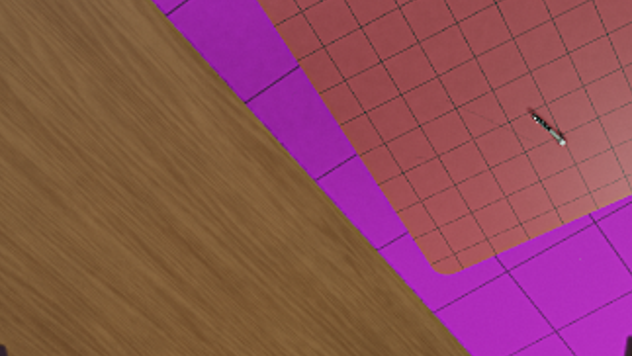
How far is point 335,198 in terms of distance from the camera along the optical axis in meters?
0.449

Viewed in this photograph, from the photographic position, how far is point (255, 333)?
4.497ft

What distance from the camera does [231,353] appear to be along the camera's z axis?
1.395 meters

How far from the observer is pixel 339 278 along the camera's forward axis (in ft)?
4.278

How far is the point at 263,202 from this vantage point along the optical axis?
4.039 feet

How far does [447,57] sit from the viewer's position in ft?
1.313

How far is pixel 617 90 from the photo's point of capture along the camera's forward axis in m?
0.406

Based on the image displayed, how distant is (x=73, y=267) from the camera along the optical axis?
1308mm
